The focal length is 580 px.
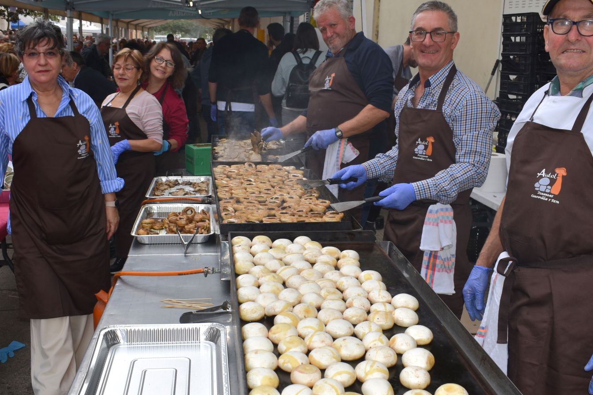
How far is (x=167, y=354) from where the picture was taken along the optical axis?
1.94 m

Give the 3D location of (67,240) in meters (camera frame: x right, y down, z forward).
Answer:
(-1.23, 0.23, 3.10)

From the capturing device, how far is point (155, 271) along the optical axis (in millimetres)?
2772

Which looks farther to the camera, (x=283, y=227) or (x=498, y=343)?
(x=283, y=227)

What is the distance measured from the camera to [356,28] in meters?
12.0

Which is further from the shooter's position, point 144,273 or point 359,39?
point 359,39

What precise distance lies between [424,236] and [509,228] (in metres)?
0.80

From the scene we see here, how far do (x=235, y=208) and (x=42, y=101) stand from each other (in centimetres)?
123

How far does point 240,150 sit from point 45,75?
2933 mm

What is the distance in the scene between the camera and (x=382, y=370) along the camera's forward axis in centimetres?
181

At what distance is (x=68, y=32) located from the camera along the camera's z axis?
9442 millimetres

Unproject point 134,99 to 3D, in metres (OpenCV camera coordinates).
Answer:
(-1.34, -0.81, 4.80)

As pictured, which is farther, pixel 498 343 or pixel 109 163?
pixel 109 163

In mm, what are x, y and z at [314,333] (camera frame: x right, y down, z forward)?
(62, 468, 1997)

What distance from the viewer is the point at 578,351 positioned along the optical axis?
2.10 metres

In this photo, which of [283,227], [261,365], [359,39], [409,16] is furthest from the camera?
[409,16]

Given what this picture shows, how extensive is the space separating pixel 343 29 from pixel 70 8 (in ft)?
21.0

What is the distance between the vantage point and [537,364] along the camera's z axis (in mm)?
2179

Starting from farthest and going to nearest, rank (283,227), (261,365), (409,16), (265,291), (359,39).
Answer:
(409,16)
(359,39)
(283,227)
(265,291)
(261,365)

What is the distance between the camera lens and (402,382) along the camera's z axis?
1776 mm

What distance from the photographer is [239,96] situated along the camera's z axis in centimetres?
792

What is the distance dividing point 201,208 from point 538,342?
2.19 m

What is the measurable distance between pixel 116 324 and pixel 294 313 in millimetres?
685
